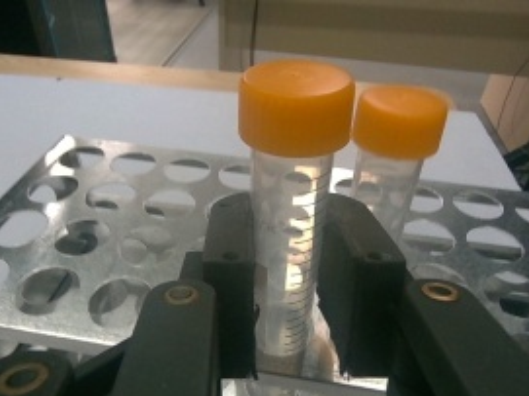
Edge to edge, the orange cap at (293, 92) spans 1.8 centimeters.
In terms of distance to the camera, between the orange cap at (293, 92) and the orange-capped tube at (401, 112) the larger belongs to the orange-capped tube.
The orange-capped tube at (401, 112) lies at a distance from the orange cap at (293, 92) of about 4.1 centimeters.
